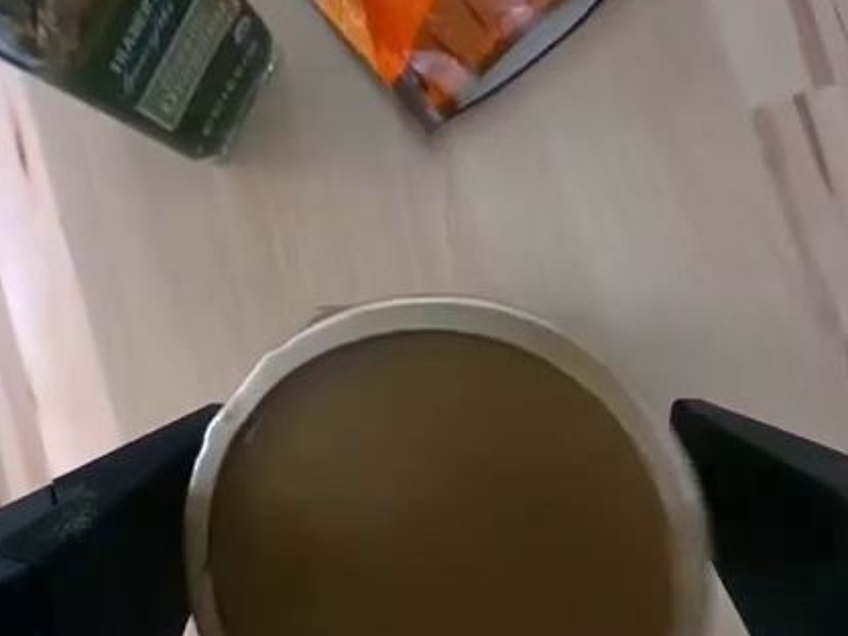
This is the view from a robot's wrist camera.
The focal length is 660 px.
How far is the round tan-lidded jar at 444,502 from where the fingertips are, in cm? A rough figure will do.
About 3 cm.
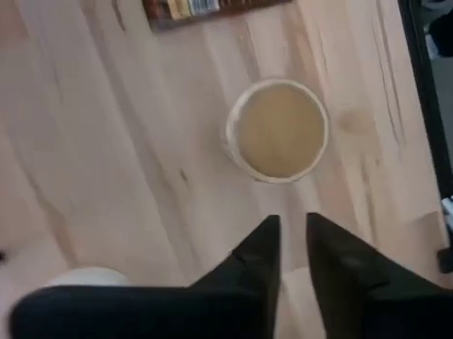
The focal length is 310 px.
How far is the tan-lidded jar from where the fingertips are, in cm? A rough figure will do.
About 8 cm.
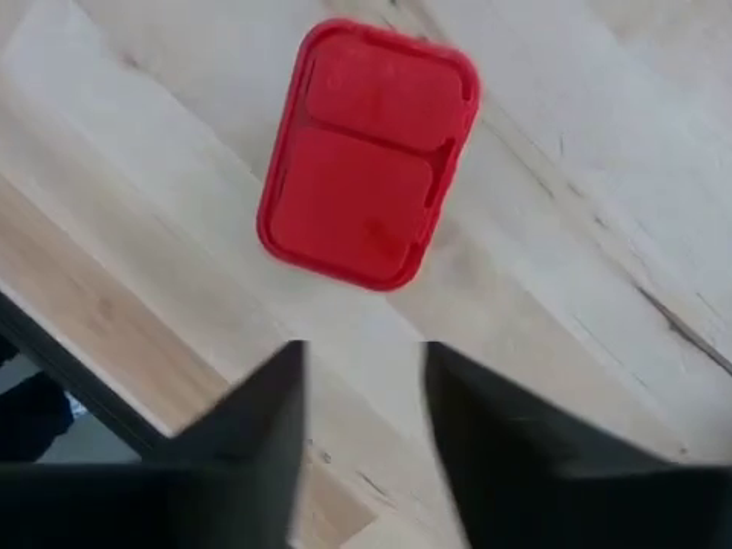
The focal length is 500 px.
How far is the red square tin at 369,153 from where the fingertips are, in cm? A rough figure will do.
About 5 cm.
